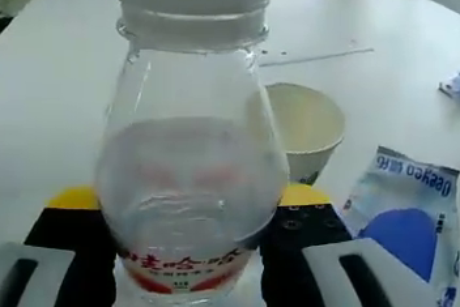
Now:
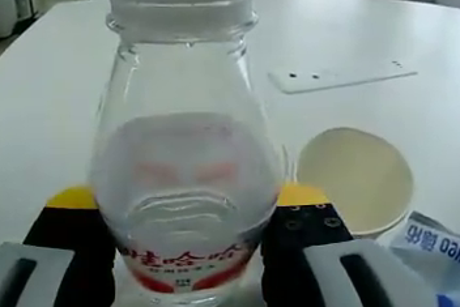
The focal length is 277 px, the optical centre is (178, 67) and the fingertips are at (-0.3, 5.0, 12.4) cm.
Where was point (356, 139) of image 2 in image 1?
[318, 99]
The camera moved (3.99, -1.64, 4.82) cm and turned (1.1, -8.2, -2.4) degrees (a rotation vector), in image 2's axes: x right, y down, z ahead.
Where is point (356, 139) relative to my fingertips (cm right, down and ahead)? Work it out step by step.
Same point in image 1: (318, 99)
Lens distortion: too large to triangulate
Estimated depth: about 13.3 cm
Right of the camera: about 10.3 cm
Down from the camera: about 4.1 cm
Offset = (right, down, depth) - fingertips = (10.3, 4.1, 13.3) - (-0.3, 5.0, 12.4) = (10.6, -0.9, 0.9) cm
If I closed now, would that point be between the fingertips? no
